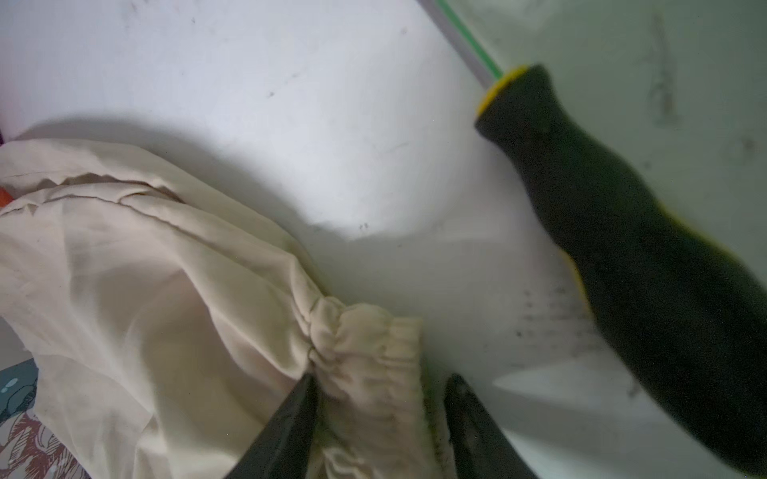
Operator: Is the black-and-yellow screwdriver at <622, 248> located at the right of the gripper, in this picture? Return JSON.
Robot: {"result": true}
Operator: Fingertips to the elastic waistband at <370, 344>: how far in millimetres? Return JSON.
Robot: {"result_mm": 16}
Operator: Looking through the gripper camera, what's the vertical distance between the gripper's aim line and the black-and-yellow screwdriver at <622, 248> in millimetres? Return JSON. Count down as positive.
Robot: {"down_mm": -63}
